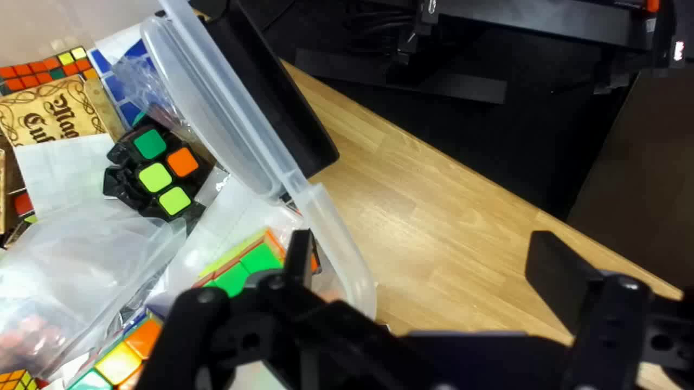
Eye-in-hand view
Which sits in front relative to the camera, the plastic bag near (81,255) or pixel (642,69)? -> Of the plastic bag near (81,255) and pixel (642,69), the camera is closer to the plastic bag near (81,255).
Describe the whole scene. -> A translucent bin full of colourful twisty puzzles, boxes and clear plastic bags takes up the left side, standing on a light wood surface. The black fingers of a gripper reach in from the bottom edge. Beyond the wood, the background at the top right is dark, with some black equipment and cables.
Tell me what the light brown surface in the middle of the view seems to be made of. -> Wood, or a wood-look laminate
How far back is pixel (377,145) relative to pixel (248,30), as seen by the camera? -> The range offset of pixel (377,145) beyond pixel (248,30) is 9.8 inches.
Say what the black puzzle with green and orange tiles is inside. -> It is in a translucent plastic bin, among other puzzles and packaging.
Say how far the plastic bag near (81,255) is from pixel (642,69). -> The plastic bag near (81,255) and pixel (642,69) are 24.3 inches apart.
